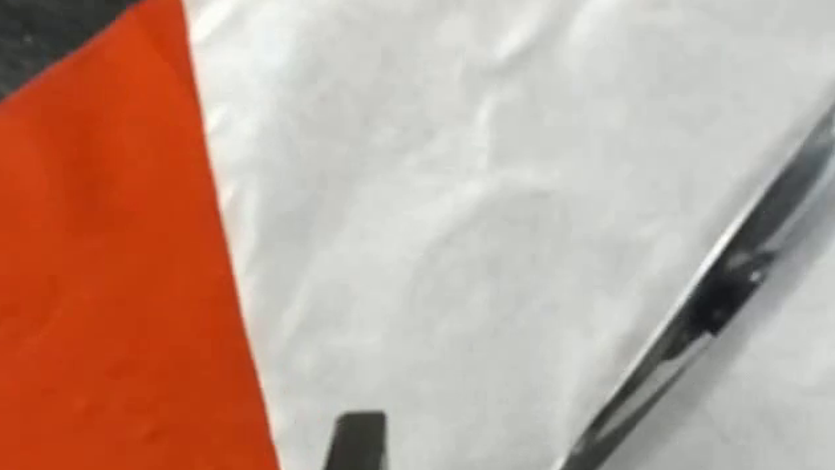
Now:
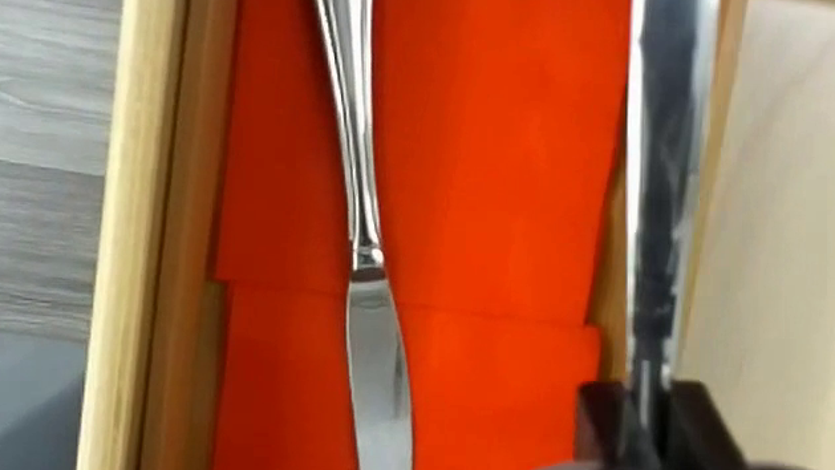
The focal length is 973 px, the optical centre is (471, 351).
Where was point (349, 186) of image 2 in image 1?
out of view
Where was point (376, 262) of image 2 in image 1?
out of view
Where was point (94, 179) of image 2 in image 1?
out of view
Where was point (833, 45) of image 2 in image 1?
out of view
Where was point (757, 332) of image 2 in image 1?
out of view
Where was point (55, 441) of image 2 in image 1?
out of view
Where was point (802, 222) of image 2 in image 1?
out of view
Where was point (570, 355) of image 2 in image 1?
out of view
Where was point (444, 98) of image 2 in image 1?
out of view
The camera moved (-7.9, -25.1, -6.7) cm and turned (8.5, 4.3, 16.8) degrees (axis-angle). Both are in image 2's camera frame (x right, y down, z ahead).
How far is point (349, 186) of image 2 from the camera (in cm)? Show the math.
Match in image 1: out of view, so can't triangulate
Depth by eye ≈ 31.9 cm
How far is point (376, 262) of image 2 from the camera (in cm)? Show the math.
Match in image 1: out of view, so can't triangulate
Depth by eye ≈ 32.5 cm
